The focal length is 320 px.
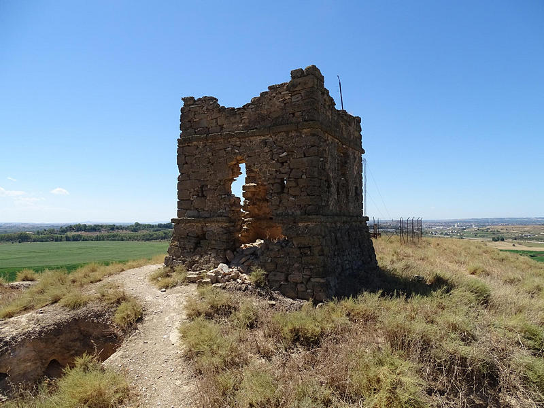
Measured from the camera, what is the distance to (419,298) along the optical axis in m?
7.11

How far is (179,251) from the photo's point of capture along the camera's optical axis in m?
10.1

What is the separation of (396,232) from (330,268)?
18.5 metres

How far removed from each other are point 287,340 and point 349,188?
6033 mm

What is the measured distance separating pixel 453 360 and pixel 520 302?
384 centimetres

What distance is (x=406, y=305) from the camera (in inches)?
259

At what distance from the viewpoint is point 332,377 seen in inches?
180

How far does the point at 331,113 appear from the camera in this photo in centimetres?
940

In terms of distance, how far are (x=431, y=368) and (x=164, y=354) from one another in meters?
4.52

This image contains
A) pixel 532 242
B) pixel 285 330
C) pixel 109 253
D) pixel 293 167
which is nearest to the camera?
pixel 285 330

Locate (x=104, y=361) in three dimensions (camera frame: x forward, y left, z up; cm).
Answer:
(621, 328, -309)

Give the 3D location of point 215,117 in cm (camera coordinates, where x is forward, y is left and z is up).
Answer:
(973, 172, 266)

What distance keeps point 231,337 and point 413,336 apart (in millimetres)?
3094

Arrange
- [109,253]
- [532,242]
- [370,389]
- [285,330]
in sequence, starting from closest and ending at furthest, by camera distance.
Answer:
1. [370,389]
2. [285,330]
3. [109,253]
4. [532,242]

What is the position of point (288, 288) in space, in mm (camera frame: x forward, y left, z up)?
(7746, -407, -2071)

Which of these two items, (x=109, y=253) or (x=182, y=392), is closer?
(x=182, y=392)

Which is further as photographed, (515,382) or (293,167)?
(293,167)

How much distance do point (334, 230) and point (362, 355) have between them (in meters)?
4.31

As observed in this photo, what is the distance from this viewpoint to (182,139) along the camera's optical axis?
33.2ft

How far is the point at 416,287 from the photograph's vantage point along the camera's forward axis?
8312 mm

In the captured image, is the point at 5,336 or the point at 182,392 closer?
the point at 182,392

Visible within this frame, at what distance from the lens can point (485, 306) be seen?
7.43 meters

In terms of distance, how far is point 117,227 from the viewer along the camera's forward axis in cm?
6638
